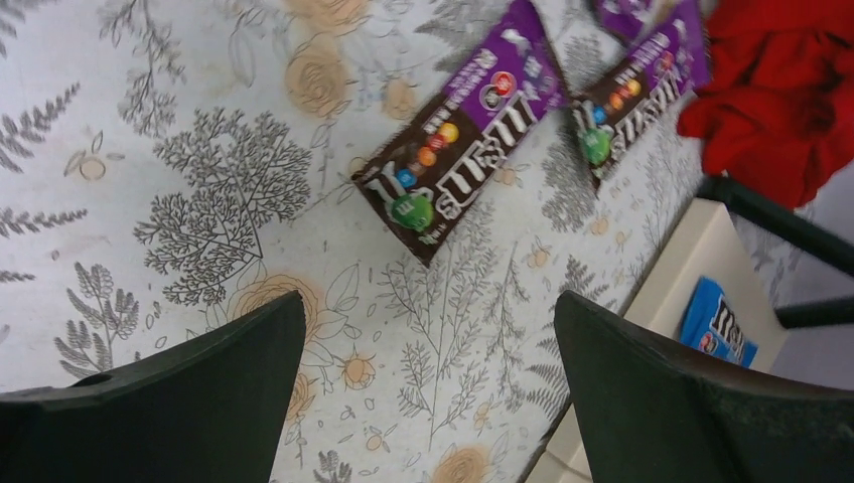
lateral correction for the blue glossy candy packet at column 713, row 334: right
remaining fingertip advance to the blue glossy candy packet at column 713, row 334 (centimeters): 7.7
